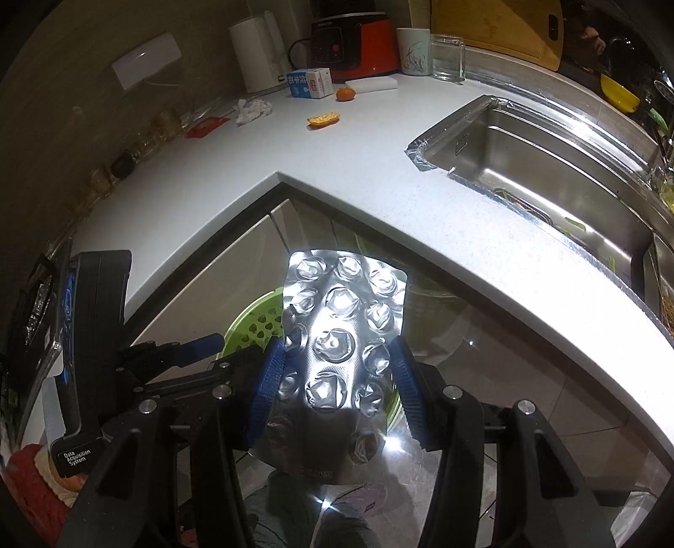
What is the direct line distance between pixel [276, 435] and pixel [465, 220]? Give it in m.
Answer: 0.214 m
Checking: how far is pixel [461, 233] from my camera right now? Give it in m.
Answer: 0.199 m
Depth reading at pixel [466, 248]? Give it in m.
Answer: 0.190 m
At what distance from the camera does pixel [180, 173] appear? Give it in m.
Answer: 0.378 m
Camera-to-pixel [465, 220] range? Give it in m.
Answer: 0.206 m
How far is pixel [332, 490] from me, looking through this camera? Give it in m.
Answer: 0.723 m
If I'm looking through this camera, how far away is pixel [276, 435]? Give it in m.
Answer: 0.097 m
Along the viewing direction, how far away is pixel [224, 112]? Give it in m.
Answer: 0.562 m
